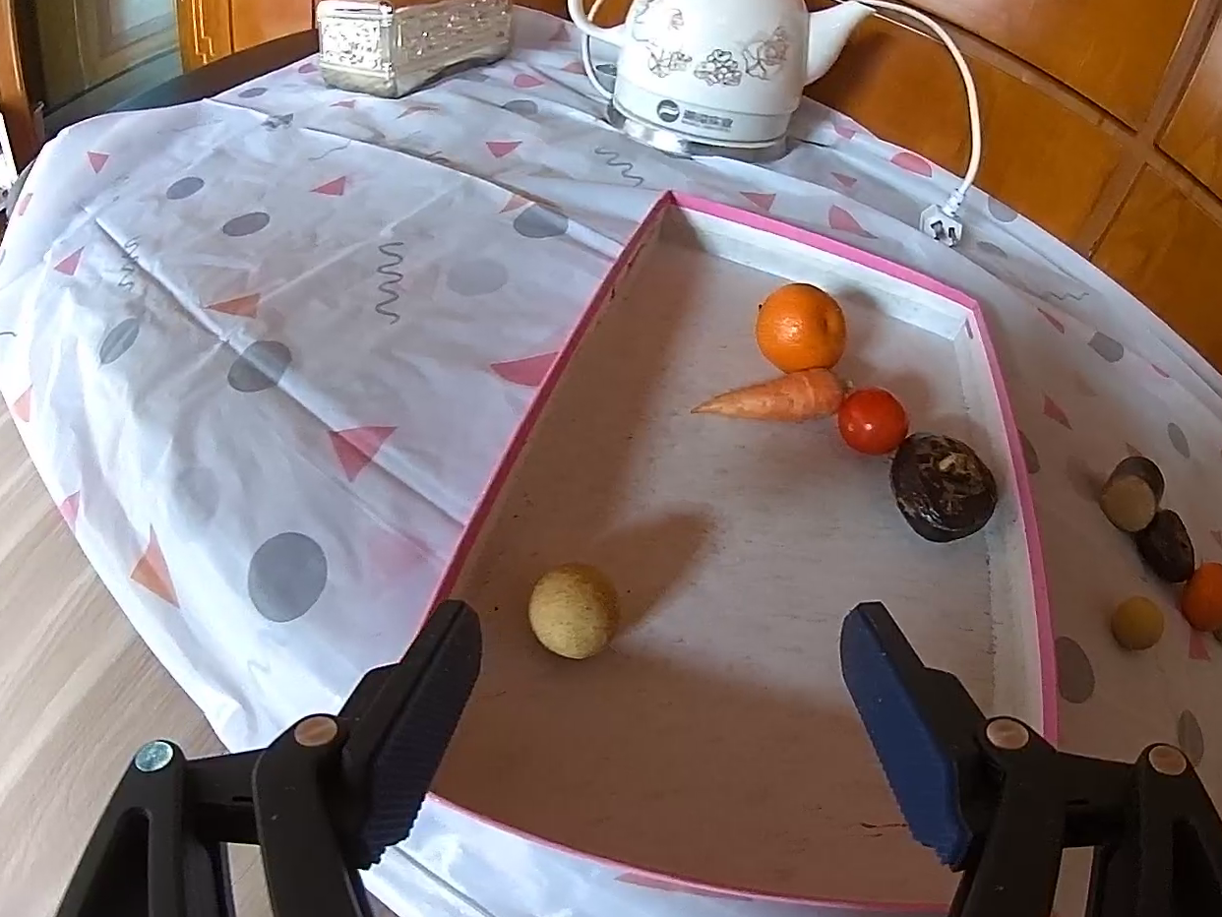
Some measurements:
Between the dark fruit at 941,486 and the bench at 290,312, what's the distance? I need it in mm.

289mm or so.

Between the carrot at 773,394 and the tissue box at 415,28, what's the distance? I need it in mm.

455mm or so.

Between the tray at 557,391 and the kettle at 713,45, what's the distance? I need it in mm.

304mm or so.

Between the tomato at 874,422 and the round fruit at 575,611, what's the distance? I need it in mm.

140mm or so.

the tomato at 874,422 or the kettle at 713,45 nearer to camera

It's the tomato.

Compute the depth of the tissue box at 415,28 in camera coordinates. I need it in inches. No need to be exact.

Roughly 16in from the viewpoint.

